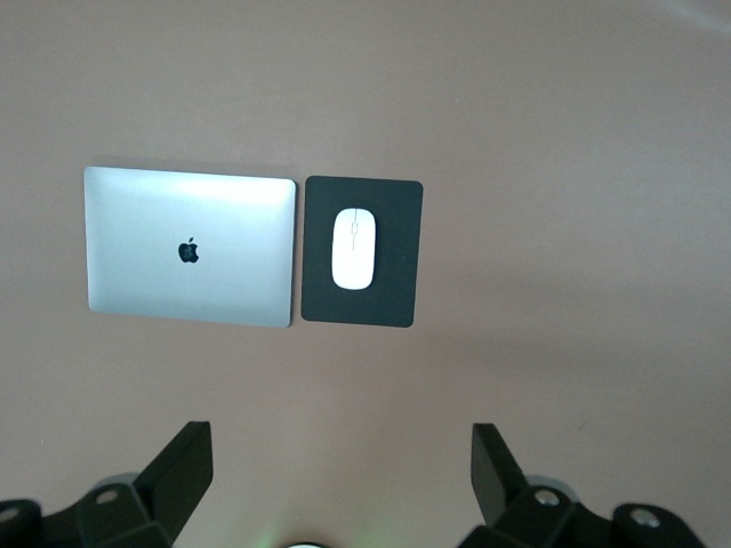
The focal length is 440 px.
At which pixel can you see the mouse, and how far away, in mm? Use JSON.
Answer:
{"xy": [353, 248], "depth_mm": 622}

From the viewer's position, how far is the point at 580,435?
0.66m

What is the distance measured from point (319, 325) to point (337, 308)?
0.04m

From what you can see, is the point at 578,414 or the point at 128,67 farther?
the point at 578,414

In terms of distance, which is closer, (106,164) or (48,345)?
(106,164)

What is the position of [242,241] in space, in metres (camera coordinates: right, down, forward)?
(-0.178, -0.053, 0.625)

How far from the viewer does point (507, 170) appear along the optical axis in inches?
23.77

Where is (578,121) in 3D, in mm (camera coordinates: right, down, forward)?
(281, -211, 590)

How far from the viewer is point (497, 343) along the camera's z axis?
2.107ft

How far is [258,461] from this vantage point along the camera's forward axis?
68.8cm

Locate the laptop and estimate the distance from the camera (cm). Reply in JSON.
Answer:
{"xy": [189, 246], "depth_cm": 63.1}

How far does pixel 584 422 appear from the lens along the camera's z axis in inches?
25.82

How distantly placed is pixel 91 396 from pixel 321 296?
15.62 inches

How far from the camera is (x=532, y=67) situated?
581mm

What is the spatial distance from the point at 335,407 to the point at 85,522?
590mm

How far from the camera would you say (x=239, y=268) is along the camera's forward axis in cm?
63.2

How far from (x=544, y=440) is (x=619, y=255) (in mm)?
293

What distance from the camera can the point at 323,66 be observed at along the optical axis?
59.2cm
